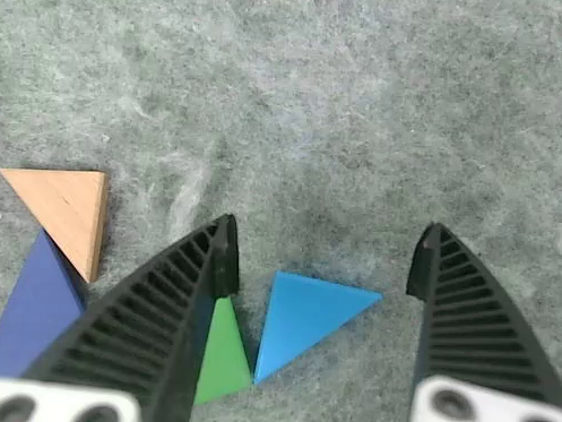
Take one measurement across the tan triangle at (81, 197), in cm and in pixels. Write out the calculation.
Actual size ≈ 2.6 cm
Endpoints: (43, 227), (105, 179)
Size in pixels = √((105 − 43)² + (227 − 179)²) = 78 px
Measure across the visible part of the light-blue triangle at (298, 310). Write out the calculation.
Actual size ≈ 2.5 cm
Endpoints: (275, 276), (319, 340)
Size in pixels = √((319 − 275)² + (340 − 276)²) = 78 px
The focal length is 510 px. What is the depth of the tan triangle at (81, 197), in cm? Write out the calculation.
Distance = focal length × actual size / size in pixels = 510 × 2.6 / 78 = 17.0 cm
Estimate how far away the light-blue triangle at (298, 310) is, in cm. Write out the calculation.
Distance = focal length × actual size / size in pixels = 510 × 2.5 / 78 = 16.3 cm
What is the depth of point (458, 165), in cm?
19.1
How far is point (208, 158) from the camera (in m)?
0.19
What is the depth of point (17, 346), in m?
0.16
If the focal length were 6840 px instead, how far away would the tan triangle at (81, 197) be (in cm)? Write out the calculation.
Distance = focal length × actual size / size in pixels = 6840 × 2.6 / 78 = 228.0 cm
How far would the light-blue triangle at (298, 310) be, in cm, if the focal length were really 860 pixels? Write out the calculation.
Distance = focal length × actual size / size in pixels = 860 × 2.5 / 78 = 27.6 cm
